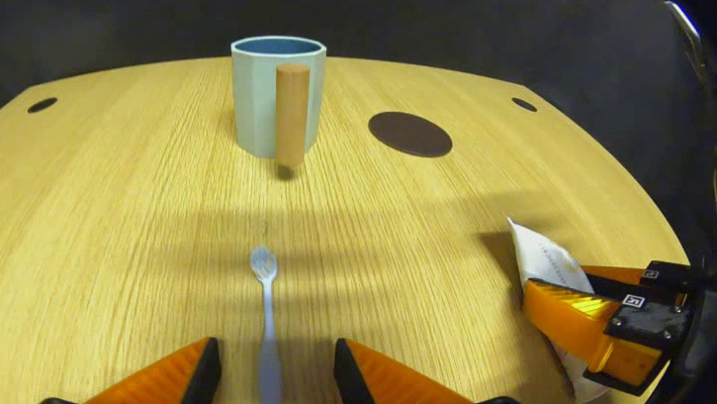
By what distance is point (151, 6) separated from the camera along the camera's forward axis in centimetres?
33.1

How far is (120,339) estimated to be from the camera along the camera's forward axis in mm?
149

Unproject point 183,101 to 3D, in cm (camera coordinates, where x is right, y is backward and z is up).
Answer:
(-24.4, -38.6, 17.1)

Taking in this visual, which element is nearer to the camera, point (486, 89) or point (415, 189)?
point (415, 189)

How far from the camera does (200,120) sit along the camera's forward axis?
358 millimetres

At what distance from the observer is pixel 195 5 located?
36.1 centimetres

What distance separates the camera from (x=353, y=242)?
10.31 inches

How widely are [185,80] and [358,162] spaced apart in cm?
34.4

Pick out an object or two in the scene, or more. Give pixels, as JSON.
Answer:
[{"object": "toothbrush", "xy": [270, 380]}]

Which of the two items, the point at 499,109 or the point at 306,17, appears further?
the point at 499,109

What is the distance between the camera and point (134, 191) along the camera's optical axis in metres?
0.252

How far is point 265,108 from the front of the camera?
0.887ft

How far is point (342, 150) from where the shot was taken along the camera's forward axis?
0.355m

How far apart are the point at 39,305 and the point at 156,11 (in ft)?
1.641

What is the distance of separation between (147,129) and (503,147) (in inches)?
19.63

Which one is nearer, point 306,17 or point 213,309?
point 213,309

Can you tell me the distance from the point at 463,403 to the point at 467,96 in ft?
1.887

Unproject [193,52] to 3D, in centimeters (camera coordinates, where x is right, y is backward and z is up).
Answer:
(-26.1, -43.0, 29.6)
